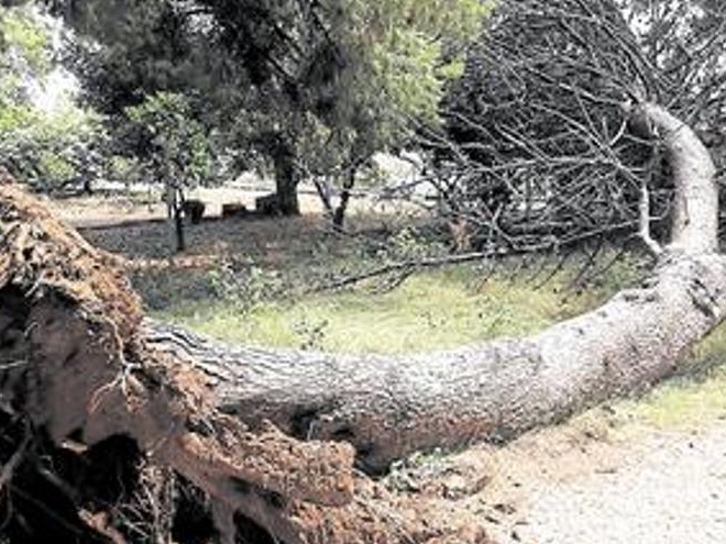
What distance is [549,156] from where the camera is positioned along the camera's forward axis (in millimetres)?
9147

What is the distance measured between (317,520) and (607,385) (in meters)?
2.74

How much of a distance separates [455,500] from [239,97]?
6003 millimetres

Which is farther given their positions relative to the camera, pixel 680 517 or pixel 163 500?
pixel 680 517

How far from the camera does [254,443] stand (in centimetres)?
303

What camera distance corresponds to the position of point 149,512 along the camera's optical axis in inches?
122

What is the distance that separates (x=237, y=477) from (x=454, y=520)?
40.9 inches

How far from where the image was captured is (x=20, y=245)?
8.61ft

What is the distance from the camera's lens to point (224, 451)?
299 centimetres

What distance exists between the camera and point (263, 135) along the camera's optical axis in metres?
10.2

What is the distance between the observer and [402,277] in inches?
311

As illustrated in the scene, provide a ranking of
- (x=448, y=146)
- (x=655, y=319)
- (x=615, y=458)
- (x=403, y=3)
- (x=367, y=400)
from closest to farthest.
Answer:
1. (x=367, y=400)
2. (x=615, y=458)
3. (x=655, y=319)
4. (x=403, y=3)
5. (x=448, y=146)

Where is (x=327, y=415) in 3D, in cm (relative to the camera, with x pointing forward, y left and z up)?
(388, 13, -51)

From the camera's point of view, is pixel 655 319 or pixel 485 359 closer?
pixel 485 359

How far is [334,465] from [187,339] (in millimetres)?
598

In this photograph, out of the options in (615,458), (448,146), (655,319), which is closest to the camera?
(615,458)

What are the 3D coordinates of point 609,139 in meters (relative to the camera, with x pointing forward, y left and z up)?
(9.14, -2.09, 1.13)

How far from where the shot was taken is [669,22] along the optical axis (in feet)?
33.0

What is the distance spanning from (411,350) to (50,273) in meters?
4.11

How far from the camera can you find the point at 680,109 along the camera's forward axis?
9357 mm

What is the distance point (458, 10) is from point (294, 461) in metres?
5.84

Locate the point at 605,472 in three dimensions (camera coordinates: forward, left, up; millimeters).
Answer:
(4866, -1091, -901)

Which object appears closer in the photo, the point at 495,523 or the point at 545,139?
the point at 495,523
